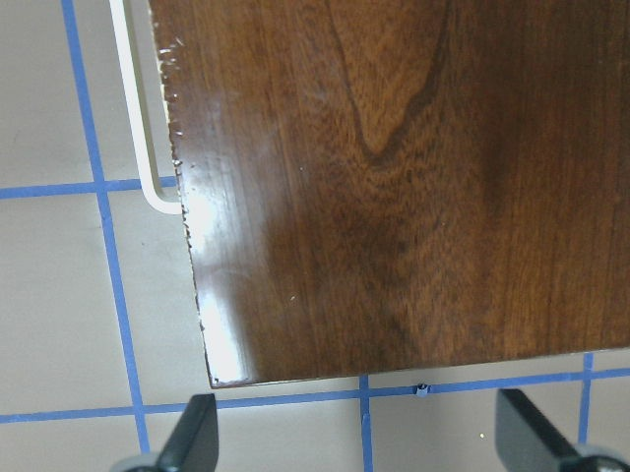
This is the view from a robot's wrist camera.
(1) At what distance from the camera does the spot at pixel (248, 61) appear? Answer in cm.
Solution: 21.4 centimeters.
(2) Could you estimate how far the spot at pixel (46, 401) is from the camera? Answer in cm.
Solution: 48.0 centimeters.
(3) Estimate the distance from the camera to the spot at pixel (112, 396). Answer in cm.
Solution: 48.1 centimeters.
(4) Tell me which of the spot at pixel (612, 354) and the spot at pixel (594, 342) sits nearer to the lens.
Solution: The spot at pixel (594, 342).
(5) What's the depth of the spot at pixel (493, 365) in this frame? Answer in cm.
Solution: 48.4 centimeters.
